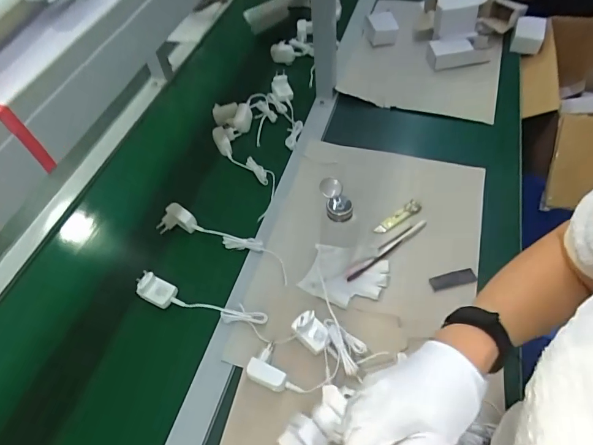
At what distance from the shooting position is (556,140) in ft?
2.893

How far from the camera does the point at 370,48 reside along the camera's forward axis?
1063 millimetres

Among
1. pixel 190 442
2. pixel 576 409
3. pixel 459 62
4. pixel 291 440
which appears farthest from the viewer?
pixel 459 62

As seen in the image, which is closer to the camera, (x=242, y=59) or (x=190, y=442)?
(x=190, y=442)

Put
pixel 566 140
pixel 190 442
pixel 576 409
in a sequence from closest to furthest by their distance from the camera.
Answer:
1. pixel 576 409
2. pixel 190 442
3. pixel 566 140

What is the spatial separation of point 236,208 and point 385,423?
70.9 cm

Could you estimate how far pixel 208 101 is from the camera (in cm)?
125.7

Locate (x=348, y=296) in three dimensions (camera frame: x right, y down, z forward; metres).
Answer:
(0.083, 0.118, 0.647)

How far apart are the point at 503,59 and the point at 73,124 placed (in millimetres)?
1153

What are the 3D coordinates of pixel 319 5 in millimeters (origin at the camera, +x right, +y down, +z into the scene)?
(53, -501, 933)

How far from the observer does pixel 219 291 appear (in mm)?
759

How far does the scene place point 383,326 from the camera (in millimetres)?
633

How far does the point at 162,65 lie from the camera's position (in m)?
1.052

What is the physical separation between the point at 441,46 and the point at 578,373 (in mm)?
941

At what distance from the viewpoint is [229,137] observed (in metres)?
0.883

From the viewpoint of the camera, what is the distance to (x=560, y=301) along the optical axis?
0.387 meters

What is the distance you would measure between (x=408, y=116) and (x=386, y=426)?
76.5cm

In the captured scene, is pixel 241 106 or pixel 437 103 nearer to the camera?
pixel 241 106

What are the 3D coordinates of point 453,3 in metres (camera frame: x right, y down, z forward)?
(0.389, -0.543, 1.004)

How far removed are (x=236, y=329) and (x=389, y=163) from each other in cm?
47.3

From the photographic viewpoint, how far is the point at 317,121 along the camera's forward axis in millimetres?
922

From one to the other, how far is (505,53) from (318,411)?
104.1 centimetres

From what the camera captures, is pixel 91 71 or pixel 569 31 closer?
pixel 91 71
